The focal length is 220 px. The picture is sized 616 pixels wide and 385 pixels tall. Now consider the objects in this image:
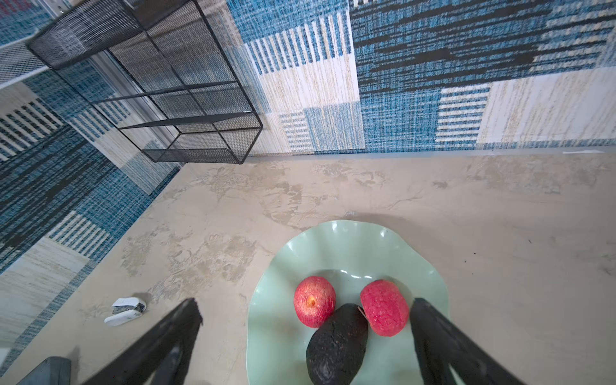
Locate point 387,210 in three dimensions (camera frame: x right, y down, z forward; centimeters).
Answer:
(14.4, 3.3, 37.9)

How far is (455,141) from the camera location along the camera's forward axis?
43.3cm

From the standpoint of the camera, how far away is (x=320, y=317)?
26.3cm

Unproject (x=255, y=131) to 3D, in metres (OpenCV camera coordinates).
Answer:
(-0.123, -0.136, 0.539)

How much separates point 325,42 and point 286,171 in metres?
0.27

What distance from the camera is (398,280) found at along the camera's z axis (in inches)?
10.66

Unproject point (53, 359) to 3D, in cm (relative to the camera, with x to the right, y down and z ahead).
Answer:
(-42.0, 26.5, 36.0)

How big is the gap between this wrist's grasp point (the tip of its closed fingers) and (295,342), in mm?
231

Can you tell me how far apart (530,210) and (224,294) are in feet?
1.59

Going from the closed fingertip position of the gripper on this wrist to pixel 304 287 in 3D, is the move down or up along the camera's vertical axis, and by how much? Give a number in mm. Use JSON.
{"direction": "down", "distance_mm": 67}

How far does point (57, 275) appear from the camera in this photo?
52.3 centimetres

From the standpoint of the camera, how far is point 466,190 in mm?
357

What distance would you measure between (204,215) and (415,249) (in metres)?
0.46

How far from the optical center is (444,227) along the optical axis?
328 mm

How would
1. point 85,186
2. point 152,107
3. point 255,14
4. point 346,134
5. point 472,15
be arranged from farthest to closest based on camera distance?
point 152,107
point 85,186
point 346,134
point 255,14
point 472,15

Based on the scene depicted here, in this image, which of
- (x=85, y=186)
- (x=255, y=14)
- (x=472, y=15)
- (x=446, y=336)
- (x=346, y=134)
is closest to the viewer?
(x=446, y=336)

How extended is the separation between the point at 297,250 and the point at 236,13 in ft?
1.37

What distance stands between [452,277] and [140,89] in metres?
0.81

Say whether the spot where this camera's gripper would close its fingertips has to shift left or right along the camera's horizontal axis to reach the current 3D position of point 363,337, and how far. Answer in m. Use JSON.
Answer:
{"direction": "right", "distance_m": 0.067}

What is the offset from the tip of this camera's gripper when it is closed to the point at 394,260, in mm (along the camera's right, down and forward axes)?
(115, 33, 182)

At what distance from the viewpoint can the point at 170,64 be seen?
52.2 centimetres

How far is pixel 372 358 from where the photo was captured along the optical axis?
0.831ft

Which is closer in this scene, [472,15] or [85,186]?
[472,15]

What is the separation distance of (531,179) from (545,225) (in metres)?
0.08

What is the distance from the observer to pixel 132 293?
0.44 meters

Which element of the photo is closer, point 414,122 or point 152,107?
point 414,122

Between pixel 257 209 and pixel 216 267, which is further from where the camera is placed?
pixel 257 209
